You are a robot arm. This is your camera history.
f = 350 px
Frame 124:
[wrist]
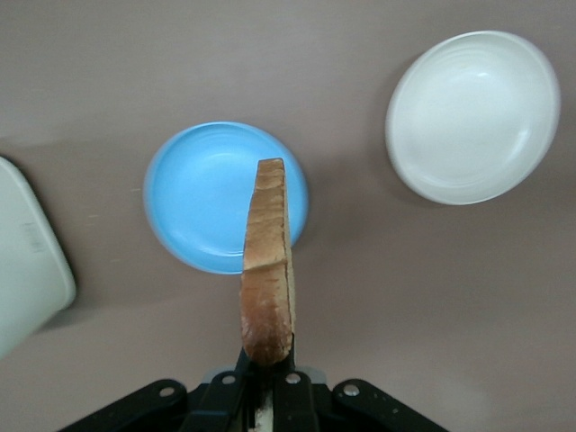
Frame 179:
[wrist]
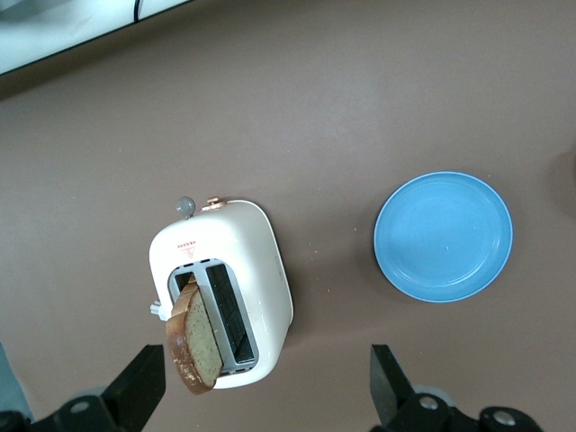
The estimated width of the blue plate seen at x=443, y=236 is 20.1 cm.
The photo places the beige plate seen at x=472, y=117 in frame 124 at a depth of 43.1 cm.
